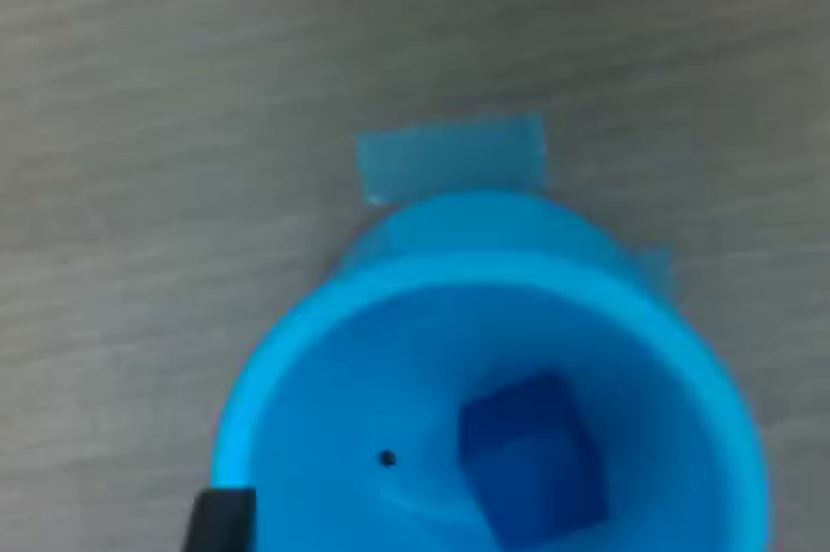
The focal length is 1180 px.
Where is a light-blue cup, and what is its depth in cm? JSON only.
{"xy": [412, 359], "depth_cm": 28.2}
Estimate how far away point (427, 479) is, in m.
0.290
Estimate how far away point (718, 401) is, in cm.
20.5
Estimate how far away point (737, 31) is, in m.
0.265
